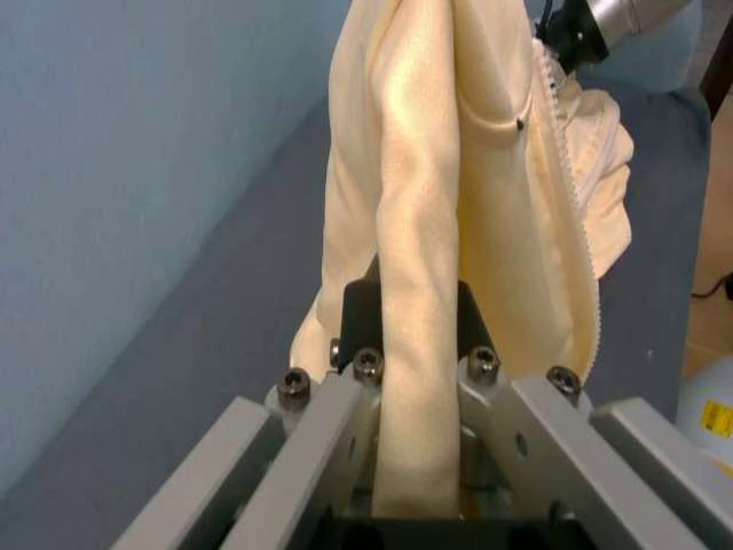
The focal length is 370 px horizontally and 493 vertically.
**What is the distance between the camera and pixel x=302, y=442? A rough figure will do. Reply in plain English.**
The depth of pixel x=302, y=442 is 72mm.

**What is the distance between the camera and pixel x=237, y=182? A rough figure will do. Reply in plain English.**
The depth of pixel x=237, y=182 is 627mm.

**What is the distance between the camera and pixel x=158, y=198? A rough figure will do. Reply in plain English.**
The depth of pixel x=158, y=198 is 517mm.

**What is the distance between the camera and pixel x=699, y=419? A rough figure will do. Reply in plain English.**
The depth of pixel x=699, y=419 is 520mm.

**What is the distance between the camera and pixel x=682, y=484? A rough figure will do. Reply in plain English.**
The depth of pixel x=682, y=484 is 63mm.

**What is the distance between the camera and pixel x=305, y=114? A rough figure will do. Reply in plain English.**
The depth of pixel x=305, y=114 is 723mm.

